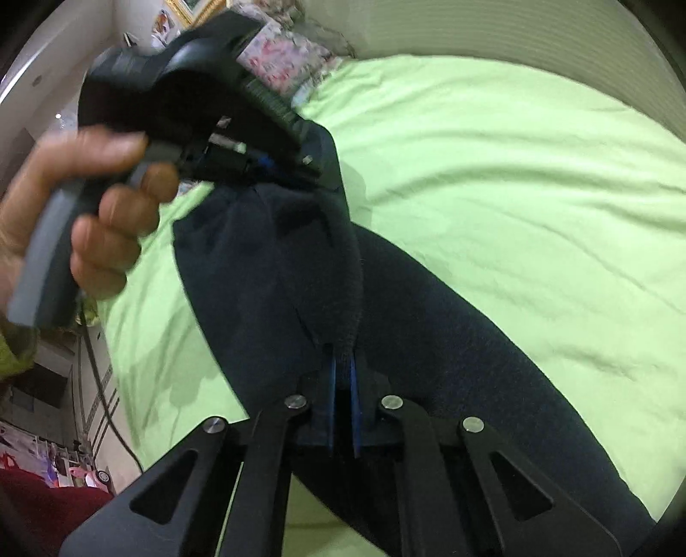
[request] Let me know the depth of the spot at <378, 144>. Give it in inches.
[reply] approximately 11.2 in
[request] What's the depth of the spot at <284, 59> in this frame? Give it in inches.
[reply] approximately 13.8 in
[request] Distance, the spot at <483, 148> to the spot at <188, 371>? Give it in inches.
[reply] approximately 15.4 in
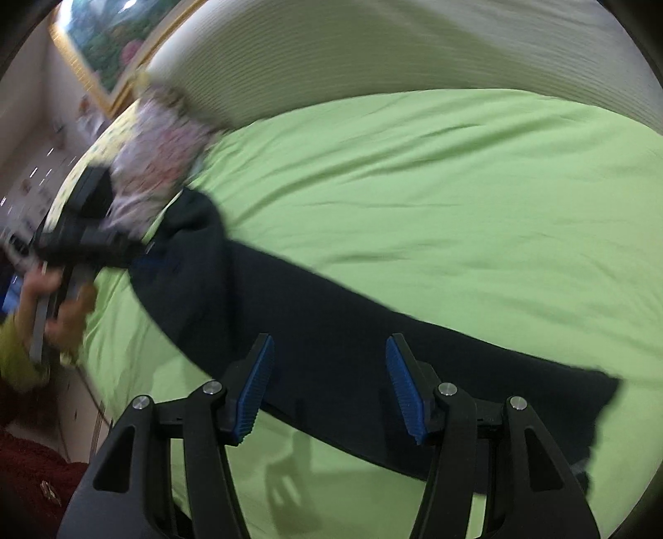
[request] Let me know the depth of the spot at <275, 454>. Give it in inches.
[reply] approximately 7.8 in
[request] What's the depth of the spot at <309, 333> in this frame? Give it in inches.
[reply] approximately 9.6 in
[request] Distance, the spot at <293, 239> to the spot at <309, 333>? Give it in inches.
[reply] approximately 5.6 in
